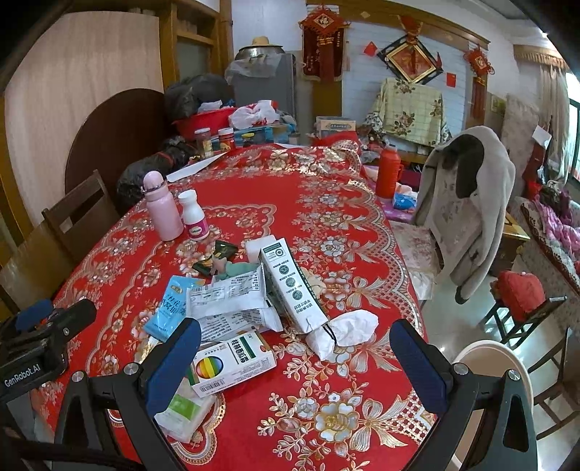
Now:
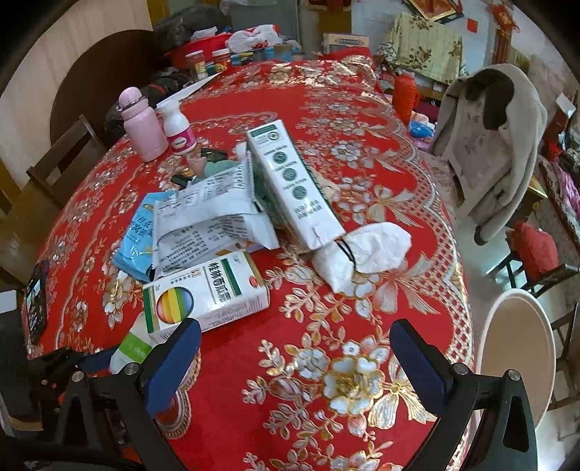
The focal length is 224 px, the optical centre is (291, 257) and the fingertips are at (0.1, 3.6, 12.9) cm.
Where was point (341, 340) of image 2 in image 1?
[327, 392]
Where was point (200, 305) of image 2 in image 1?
[227, 366]
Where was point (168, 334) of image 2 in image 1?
[204, 386]
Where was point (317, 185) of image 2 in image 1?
[309, 289]
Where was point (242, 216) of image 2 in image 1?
[258, 310]
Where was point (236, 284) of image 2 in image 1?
[252, 352]
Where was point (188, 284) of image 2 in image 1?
[218, 354]
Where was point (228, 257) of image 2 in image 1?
[244, 335]
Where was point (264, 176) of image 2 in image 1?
[273, 281]
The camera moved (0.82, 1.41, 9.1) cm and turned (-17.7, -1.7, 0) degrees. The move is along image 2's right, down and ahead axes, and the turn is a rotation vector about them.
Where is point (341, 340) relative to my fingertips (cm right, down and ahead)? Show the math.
Match in image 1: (327, 392)
Lens distortion: too large to triangulate
Depth ≈ 17.4 cm
Right of the camera ≈ 4.1 cm
Down from the camera ≈ 6.9 cm
From the fingertips = (right, down, depth) - fingertips = (4.1, 6.9, 17.4) - (0.1, 3.6, 12.9) = (4.0, 3.3, 4.5) cm
Between the fingers? no
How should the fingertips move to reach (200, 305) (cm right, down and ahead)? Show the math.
Match in image 1: (227, 366)
Lens distortion: large, but it mostly cancels out here
With the camera's turn undone = (227, 366) rotated by (17.7, 1.7, 0) degrees = (240, 289)
Disparity in x = 240 - 200 = 40 px
Pixels from centre = 240 - 291 = -51 px
Depth = (focal length · move right - pixels from centre · move ahead) / disparity = (224 · 0.82 - (-51) · 9.1) / 40 = (183.68 - (-464.1)) / 40 = 647.78 / 40 = 16.2 cm
Right of the camera ≈ -7.1 cm
Down from the camera ≈ 3.8 cm
From the fingertips = (right, down, depth) - fingertips = (-7.1, 3.8, 16.2) - (0.1, 3.6, 12.9) = (-7.2, 0.2, 3.3) cm
Between the fingers? no
